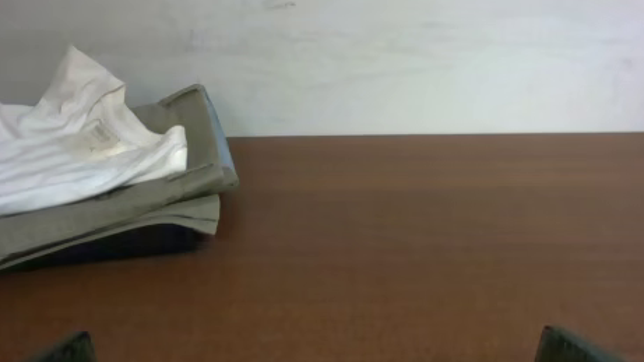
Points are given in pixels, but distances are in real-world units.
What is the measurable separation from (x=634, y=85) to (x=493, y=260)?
0.396 meters

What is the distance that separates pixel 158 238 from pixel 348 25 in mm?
344

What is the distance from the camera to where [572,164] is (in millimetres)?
556

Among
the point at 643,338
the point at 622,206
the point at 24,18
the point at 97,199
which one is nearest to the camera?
the point at 643,338

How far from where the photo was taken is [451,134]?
0.634 meters

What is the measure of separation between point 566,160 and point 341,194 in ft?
0.969

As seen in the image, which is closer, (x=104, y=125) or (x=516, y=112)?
(x=104, y=125)

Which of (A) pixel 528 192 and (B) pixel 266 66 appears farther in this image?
(B) pixel 266 66

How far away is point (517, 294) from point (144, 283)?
11.82 inches

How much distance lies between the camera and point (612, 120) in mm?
628

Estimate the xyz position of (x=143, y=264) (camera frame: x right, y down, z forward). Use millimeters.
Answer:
(-154, 72, 388)

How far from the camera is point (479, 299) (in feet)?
1.152

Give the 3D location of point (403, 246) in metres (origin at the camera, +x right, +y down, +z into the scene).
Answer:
(0.074, 0.060, 0.412)

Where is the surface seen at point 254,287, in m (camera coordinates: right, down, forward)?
(-0.054, 0.086, 0.364)

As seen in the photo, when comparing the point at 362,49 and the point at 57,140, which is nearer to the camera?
the point at 57,140

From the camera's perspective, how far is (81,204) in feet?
1.283

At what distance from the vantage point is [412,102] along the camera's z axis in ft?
2.009

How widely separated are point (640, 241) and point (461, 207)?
0.162 meters

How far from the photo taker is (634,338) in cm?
31.5

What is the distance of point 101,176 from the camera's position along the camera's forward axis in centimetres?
41.3

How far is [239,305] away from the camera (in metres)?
0.345

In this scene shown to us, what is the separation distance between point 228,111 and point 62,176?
0.248 metres

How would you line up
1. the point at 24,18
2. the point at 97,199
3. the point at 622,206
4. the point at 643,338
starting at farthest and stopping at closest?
the point at 24,18 → the point at 622,206 → the point at 97,199 → the point at 643,338
